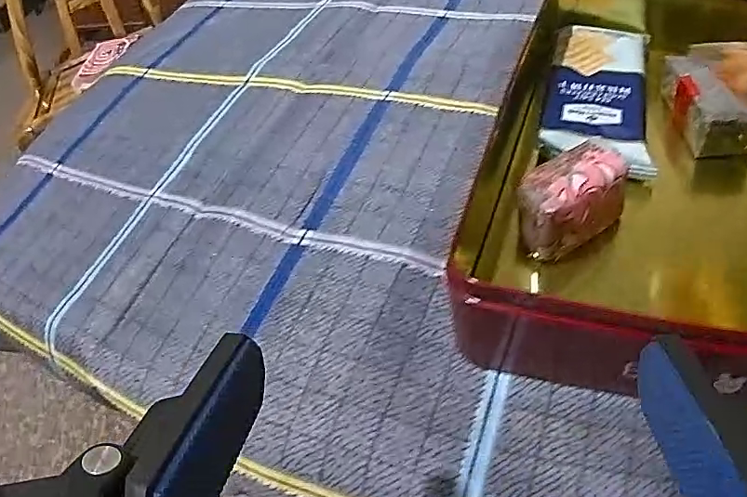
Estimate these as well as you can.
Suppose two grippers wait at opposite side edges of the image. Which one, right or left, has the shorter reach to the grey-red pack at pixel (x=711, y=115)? Right.
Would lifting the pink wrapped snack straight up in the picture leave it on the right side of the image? Yes.
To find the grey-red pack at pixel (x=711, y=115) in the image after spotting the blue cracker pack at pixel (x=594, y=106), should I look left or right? Right.
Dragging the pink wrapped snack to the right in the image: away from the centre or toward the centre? Away from the centre.
